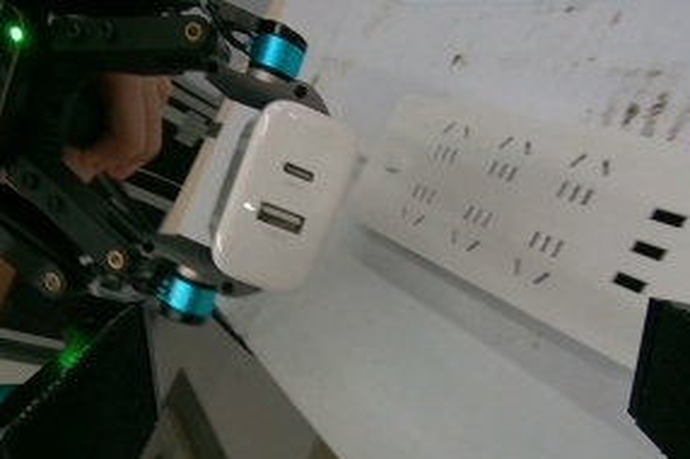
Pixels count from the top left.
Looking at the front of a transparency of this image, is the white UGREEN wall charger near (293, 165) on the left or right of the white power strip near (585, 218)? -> left
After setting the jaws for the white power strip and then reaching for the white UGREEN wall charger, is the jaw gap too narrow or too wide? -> too wide
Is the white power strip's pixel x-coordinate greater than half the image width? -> yes
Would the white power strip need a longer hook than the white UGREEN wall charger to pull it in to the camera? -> yes
